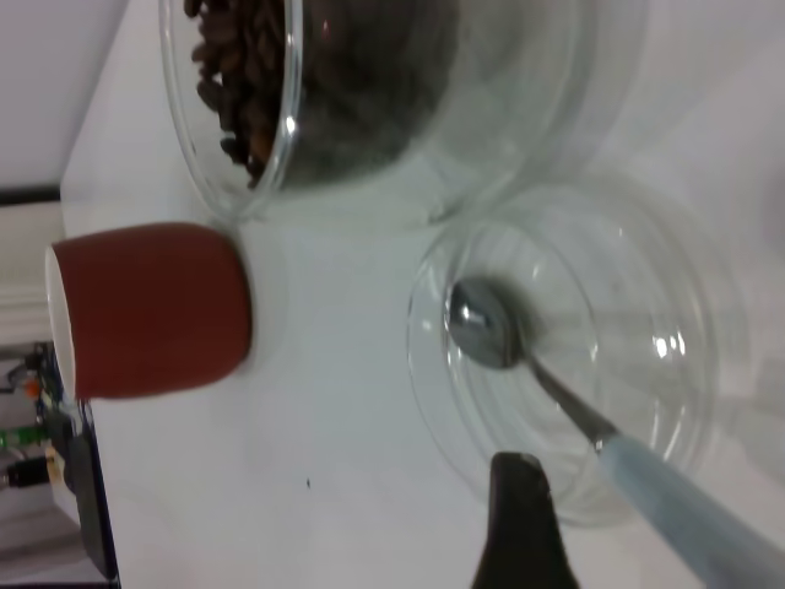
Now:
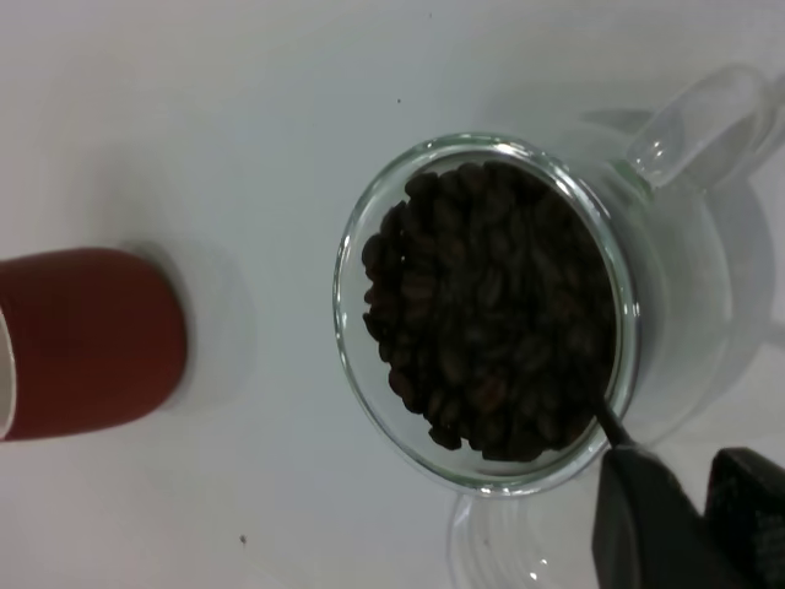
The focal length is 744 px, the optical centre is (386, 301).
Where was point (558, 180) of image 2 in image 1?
out of view
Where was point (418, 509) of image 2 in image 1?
[419, 392]
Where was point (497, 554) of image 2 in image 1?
[486, 415]
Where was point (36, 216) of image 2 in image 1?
hidden
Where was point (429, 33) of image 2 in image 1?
out of view
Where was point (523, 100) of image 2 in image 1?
out of view
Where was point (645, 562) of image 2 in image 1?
on the gripper
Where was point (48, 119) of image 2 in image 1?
[158, 139]
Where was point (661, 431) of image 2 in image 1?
[593, 177]
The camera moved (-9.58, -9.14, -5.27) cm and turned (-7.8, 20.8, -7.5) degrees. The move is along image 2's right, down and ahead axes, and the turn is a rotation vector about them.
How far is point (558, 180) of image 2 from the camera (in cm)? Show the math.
In image 1: out of view, so can't triangulate
Depth ~ 17.0 cm
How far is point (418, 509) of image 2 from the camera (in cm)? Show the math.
In image 1: (419, 392)
Lens distortion: small
Without the rotation = (419, 392) rotated by (7.8, -20.8, 7.5) degrees = (135, 277)
Disparity in x = 135 - 418 = -283 px
Pixels from centre = 135 - 386 = -251 px
Depth = (focal length * move right - pixels from centre * move ahead) / disparity = (744 * (-9.58) - (-251) * (-5.27)) / (-283) = (-7127.52 - 1322.77) / (-283) = -8450.29 / (-283) = 29.9 cm
